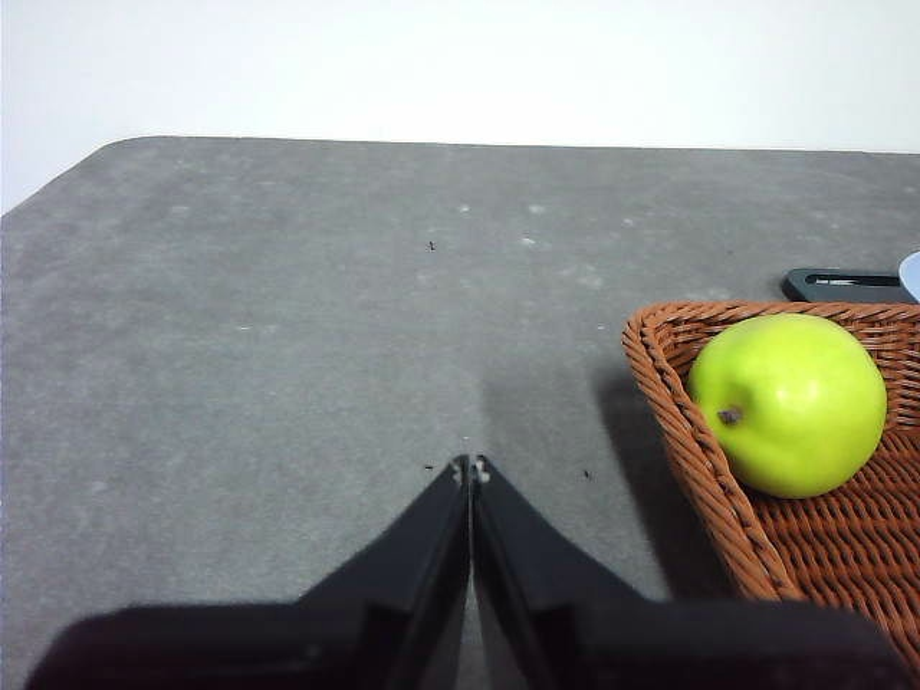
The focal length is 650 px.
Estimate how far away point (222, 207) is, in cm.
56.1
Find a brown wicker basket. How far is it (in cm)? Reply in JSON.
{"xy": [841, 546], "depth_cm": 25.7}
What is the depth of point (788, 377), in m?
0.241
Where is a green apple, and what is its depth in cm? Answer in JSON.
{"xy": [787, 388], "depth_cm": 24.0}
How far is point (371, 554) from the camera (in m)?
0.091
